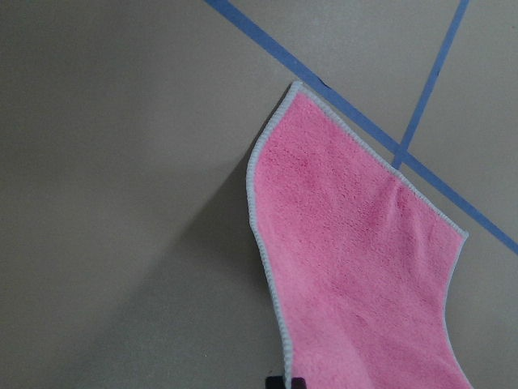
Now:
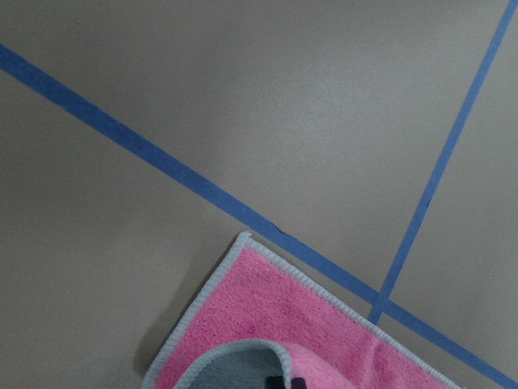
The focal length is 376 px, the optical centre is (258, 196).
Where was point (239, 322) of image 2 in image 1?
[295, 156]
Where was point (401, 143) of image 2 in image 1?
[416, 17]
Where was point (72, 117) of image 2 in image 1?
out of view
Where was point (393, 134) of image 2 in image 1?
[410, 9]
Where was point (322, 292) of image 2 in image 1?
[356, 138]
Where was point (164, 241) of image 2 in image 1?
[236, 82]
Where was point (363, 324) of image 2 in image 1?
[388, 168]
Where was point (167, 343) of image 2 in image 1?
[242, 166]
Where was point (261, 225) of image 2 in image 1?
[308, 77]
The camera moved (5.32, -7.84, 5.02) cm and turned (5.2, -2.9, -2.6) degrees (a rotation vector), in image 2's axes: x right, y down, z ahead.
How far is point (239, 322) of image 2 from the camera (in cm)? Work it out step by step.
Match in image 1: (295, 156)
Lens distortion: small
Without the rotation = (295, 156) rotated by (-5.2, 2.9, 2.6) degrees = (315, 192)
Disparity in y = 192 - 322 = -130 px
Pixels from centre = 192 - 196 = -4 px
Depth = (focal length · move down - pixels from centre · move ahead) / disparity = (376 · (-7.84) - (-4) · 5.02) / (-130) = (-2947.84 - (-20.08)) / (-130) = -2927.76 / (-130) = 22.5 cm
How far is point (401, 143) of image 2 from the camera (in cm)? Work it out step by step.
Match in image 1: (416, 17)
Lens distortion: small
Without the rotation = (416, 17) rotated by (-5.2, 2.9, 2.6) degrees = (440, 61)
Disparity in y = 61 - 143 = -82 px
Pixels from centre = 61 - 196 = -135 px
Depth = (focal length · move down - pixels from centre · move ahead) / disparity = (376 · (-7.84) - (-135) · 5.02) / (-82) = (-2947.84 - (-677.7)) / (-82) = -2270.14 / (-82) = 27.7 cm
